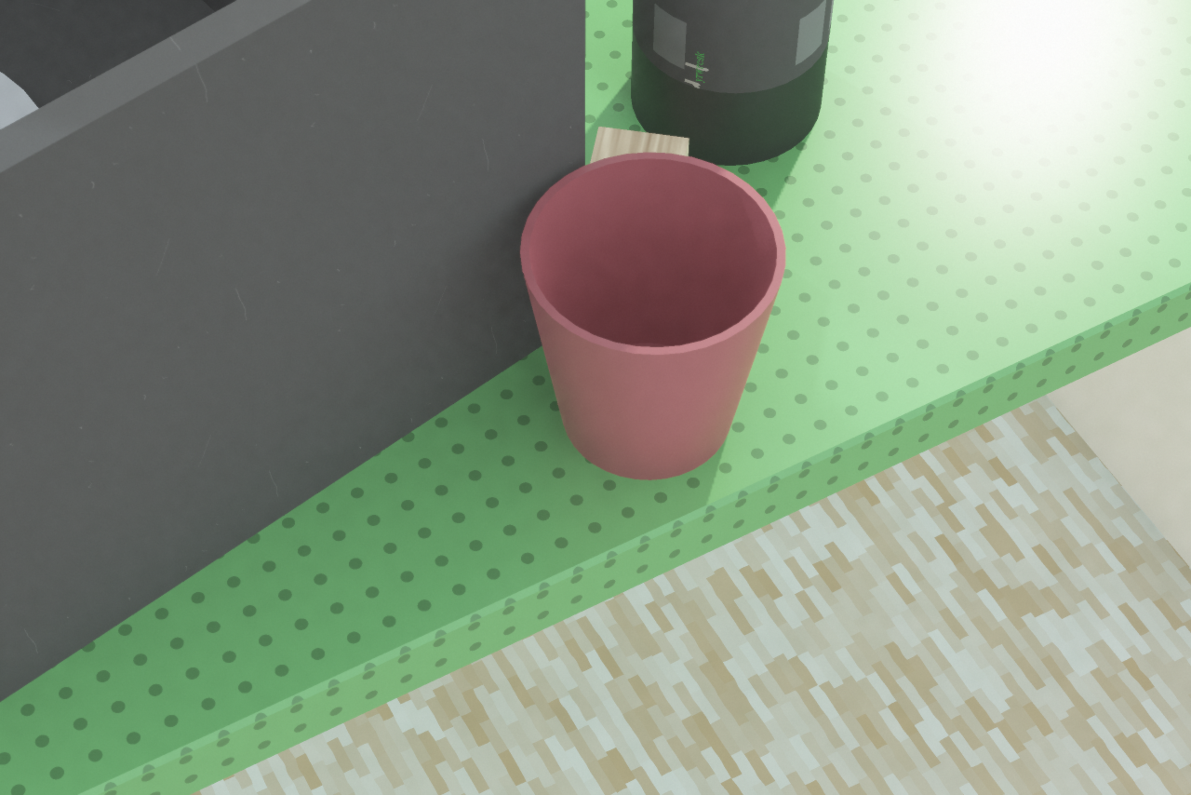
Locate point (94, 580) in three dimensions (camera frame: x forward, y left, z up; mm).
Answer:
(762, 162, -59)

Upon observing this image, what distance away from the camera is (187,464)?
0.756 m

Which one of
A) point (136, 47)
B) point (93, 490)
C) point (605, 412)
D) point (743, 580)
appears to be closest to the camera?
point (93, 490)

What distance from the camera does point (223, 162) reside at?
0.672 meters

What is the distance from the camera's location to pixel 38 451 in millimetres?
700

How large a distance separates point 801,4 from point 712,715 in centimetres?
84.8

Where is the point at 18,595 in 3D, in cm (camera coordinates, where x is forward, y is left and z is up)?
(73.9, 18.1, -6.2)

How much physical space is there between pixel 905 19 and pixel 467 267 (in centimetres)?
26.5

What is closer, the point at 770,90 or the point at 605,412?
the point at 605,412

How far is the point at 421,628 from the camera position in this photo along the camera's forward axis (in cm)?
78.8

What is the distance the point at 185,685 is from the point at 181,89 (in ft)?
0.734

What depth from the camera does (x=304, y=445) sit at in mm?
795

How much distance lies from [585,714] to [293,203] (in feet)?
3.153

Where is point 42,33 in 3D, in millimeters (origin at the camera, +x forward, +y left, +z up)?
(951, 223, 147)

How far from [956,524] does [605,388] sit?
3.237 feet

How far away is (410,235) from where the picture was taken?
2.489 ft

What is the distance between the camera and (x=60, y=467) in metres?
0.712

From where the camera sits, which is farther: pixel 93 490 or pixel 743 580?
pixel 743 580

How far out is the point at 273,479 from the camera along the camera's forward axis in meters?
0.796

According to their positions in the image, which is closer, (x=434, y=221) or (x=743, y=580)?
(x=434, y=221)

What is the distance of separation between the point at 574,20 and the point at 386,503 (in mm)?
184

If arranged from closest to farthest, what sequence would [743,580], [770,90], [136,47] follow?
[770,90] → [136,47] → [743,580]

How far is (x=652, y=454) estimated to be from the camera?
2.650 feet
